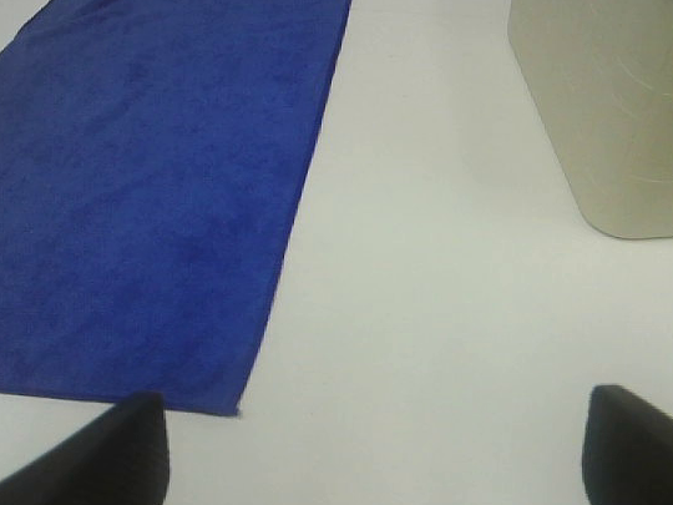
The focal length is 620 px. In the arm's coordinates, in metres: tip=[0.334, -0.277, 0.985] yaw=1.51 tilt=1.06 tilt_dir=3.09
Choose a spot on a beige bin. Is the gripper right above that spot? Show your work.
Beige bin: pixel (647, 120)
Spot straight below the gripper: below the picture
Error right in the picture ~ 0.169 m
Error up in the picture ~ 0.256 m
Picture right, in the arm's axes = (cos(yaw), sin(yaw)) = (cos(1.51), sin(1.51)) = (0.061, 0.998)
Picture up, in the arm's axes = (-sin(yaw), cos(yaw)) = (-0.998, 0.061)
Move = error right * picture right + error up * picture up = 0.169 * (0.061, 0.998) + 0.256 * (-0.998, 0.061) = (-0.245, 0.184) m
Target = tip + move = (0.334, -0.277) + (-0.245, 0.184) = (0.089, -0.093) m
Length of the move = sqrt((-0.245)**2 + 0.184**2) = 0.306 m
Lined up (within 0.02 m)? 0.306 >= 0.02, so no
